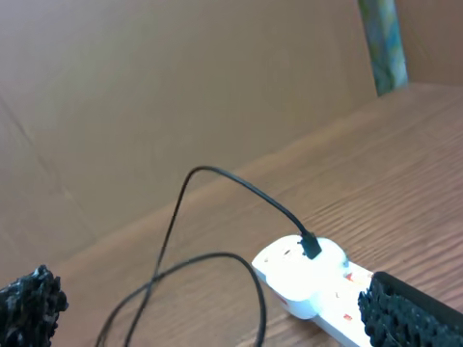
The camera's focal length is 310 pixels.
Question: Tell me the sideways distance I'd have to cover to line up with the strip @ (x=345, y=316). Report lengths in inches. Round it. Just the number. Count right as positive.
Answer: +4

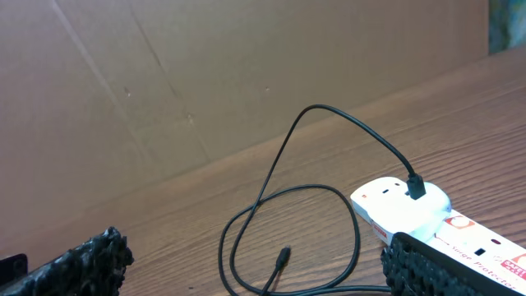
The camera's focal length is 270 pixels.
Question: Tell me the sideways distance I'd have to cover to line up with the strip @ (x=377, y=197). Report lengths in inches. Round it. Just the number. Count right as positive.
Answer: +5

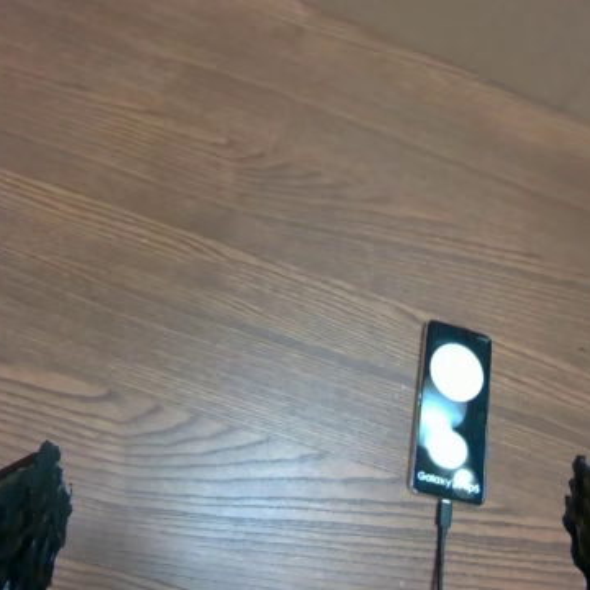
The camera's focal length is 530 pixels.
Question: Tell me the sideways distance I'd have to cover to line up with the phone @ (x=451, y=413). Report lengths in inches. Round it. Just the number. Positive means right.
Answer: +5

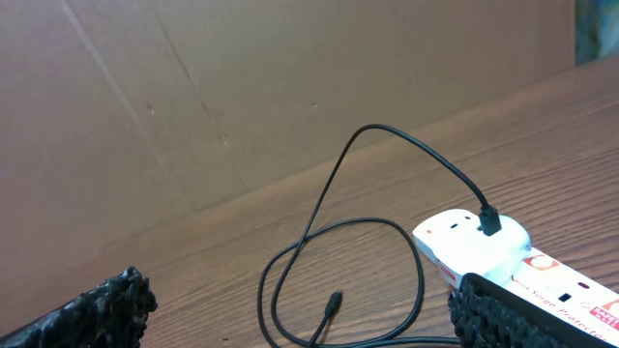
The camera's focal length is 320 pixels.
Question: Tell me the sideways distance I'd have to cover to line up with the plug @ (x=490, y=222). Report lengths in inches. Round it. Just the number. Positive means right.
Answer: +6

